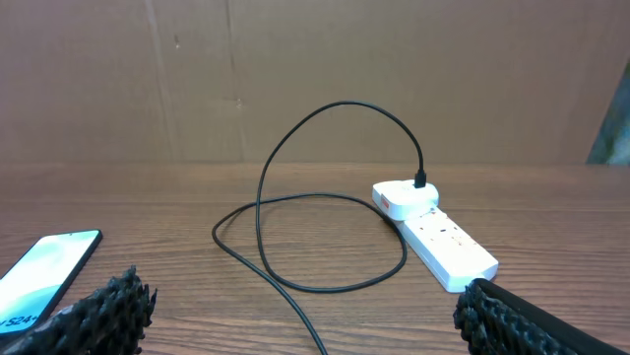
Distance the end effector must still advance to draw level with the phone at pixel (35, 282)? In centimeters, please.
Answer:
19.0 cm
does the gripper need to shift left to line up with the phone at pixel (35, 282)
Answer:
yep
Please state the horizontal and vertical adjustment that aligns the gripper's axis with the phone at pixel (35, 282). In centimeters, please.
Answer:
30.0 cm to the left / 17.6 cm down
